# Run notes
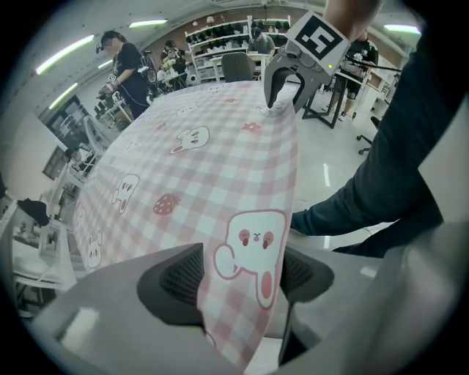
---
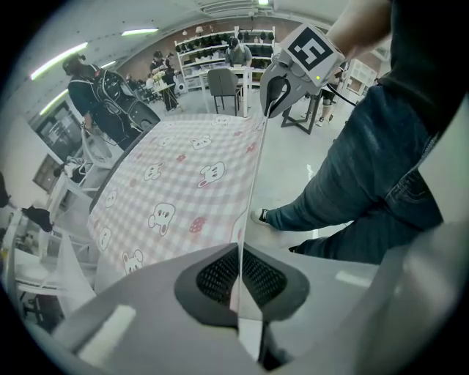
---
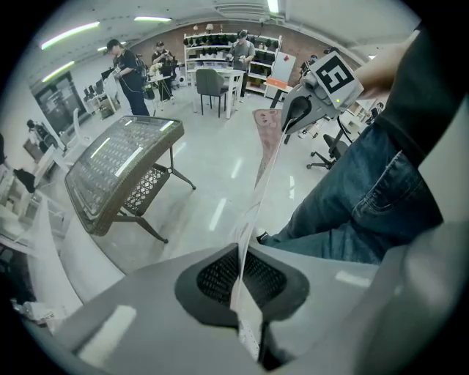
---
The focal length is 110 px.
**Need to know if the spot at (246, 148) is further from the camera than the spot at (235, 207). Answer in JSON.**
{"result": true}

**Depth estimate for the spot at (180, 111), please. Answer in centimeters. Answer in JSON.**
{"result_cm": 179.3}

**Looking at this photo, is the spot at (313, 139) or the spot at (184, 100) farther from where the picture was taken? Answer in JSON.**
{"result": "spot at (184, 100)"}

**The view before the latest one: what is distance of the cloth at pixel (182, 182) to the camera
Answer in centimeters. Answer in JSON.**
{"result_cm": 21.8}

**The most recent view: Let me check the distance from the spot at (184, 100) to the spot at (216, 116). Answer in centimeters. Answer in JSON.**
{"result_cm": 122.2}

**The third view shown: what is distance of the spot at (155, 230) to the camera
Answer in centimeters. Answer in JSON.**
{"result_cm": 77.6}

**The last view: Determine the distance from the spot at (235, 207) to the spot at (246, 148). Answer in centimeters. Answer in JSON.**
{"result_cm": 81.6}

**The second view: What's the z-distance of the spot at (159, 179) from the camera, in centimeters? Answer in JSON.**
{"result_cm": 22.8}

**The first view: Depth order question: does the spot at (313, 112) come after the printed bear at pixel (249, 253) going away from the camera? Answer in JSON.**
{"result": true}

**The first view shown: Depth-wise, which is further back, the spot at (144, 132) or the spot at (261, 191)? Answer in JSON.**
{"result": "spot at (144, 132)"}

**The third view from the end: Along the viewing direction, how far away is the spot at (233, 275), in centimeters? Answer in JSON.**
{"result_cm": 9.2}

